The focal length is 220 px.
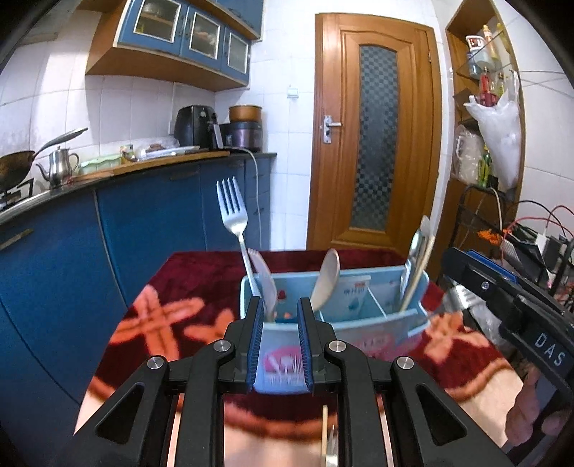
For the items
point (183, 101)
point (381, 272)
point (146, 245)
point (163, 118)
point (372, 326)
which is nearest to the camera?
point (372, 326)

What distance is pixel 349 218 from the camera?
1422mm

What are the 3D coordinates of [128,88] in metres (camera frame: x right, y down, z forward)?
(-0.810, -0.826, 0.721)

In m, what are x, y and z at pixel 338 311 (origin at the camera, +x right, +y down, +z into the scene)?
(0.060, 0.070, 0.225)

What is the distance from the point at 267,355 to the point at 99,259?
23.04 inches

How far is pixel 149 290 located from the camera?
13.11 inches

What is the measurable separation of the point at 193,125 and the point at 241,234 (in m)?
1.049

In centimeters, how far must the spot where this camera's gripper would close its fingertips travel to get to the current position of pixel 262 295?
6.4

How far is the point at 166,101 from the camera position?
3.308 ft

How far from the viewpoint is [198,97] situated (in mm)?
1244

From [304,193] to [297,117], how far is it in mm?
543

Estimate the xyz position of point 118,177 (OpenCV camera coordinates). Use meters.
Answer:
(-0.460, -0.192, 0.476)

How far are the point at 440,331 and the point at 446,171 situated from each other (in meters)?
1.287

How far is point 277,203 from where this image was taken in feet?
5.308

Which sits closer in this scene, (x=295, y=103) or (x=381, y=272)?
(x=381, y=272)

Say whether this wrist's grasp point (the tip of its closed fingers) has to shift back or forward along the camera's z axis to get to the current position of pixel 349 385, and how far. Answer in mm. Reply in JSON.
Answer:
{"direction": "back", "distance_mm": 73}

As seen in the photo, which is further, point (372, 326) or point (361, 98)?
point (361, 98)

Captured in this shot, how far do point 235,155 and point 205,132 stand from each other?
0.223 meters

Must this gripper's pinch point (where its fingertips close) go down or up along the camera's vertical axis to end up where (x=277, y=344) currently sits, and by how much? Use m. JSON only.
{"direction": "down", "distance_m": 0.039}

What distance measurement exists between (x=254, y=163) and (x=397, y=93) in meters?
1.031

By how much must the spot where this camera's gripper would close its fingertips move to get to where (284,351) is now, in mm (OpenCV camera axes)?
(2, 47, 28)

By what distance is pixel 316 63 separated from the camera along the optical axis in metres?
1.066

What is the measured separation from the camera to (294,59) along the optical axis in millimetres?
1128

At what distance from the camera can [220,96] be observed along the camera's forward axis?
1396 millimetres

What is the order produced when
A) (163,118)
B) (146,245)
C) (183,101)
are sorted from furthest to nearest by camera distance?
(183,101) → (163,118) → (146,245)

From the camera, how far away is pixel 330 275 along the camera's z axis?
18.0 centimetres

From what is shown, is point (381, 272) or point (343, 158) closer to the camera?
point (381, 272)
